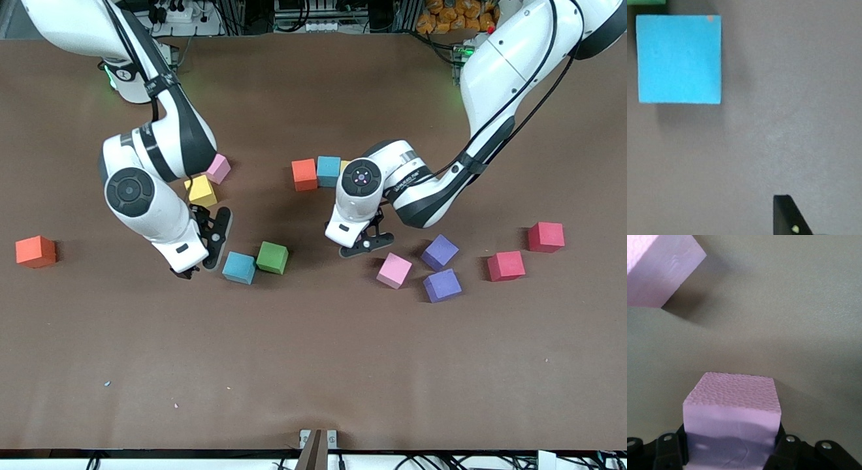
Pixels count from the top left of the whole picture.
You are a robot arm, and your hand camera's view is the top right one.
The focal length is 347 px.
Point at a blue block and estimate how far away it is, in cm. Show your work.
Pixel: (680, 58)
Edges: (678, 15), (678, 103)
Size in the image = 103 − 15 = 88 px
Physical size ≈ 6.1 cm
Depth = focal length × physical size ÷ size in the image = 347 × 6.1 ÷ 88 = 24.1 cm
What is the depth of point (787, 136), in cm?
29.9
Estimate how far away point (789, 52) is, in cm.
29.0
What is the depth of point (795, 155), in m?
0.301
